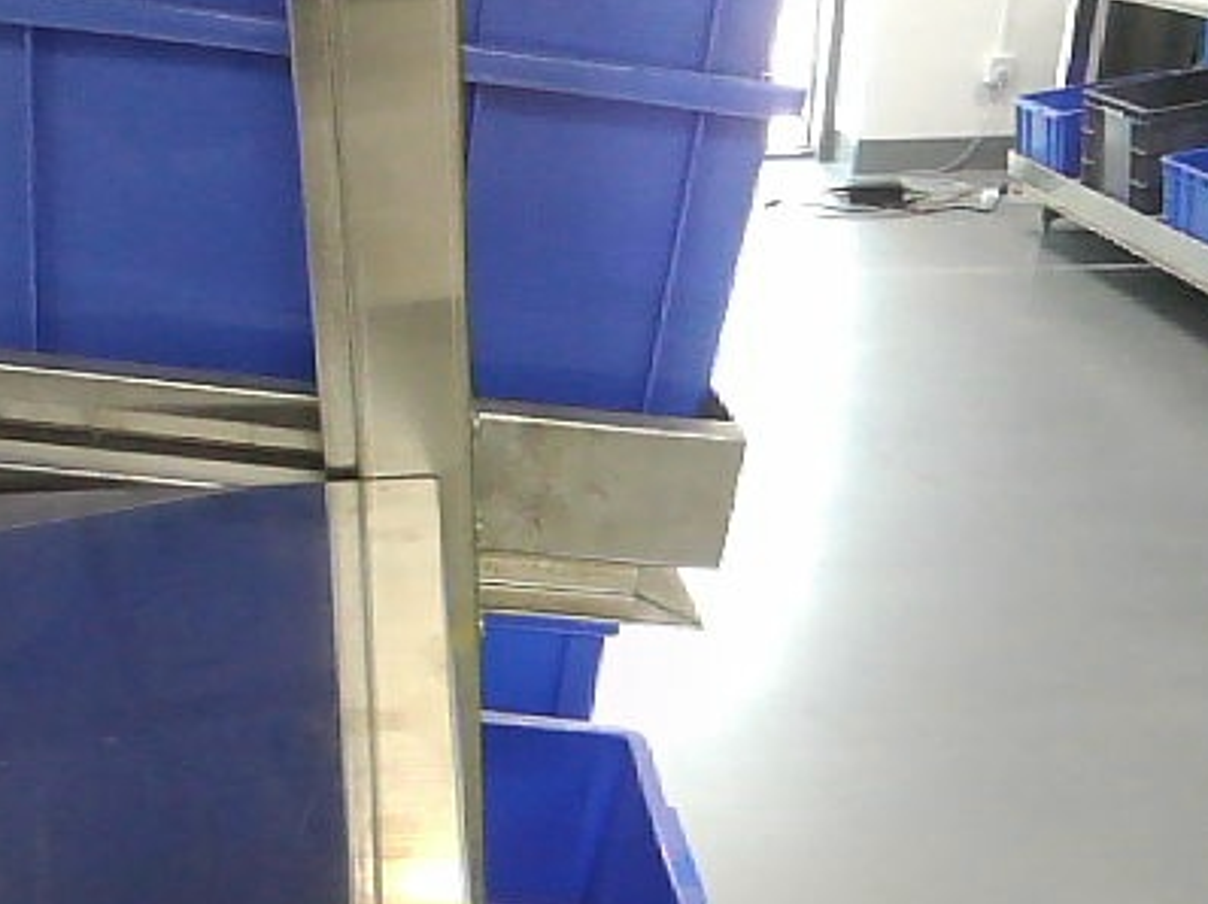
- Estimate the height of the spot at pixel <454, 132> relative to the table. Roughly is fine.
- 15 cm
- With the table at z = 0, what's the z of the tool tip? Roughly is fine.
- 15 cm
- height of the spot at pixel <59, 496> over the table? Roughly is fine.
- 0 cm
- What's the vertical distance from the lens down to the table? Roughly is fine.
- 23 cm
